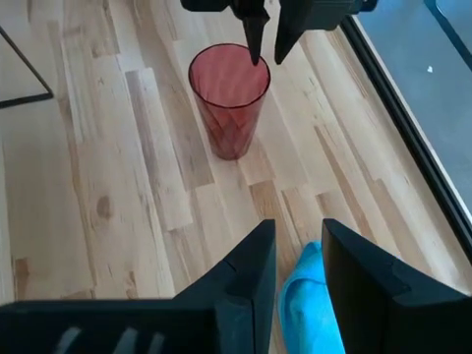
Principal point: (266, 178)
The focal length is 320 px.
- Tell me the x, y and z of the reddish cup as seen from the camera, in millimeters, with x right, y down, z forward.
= -53, -121, 406
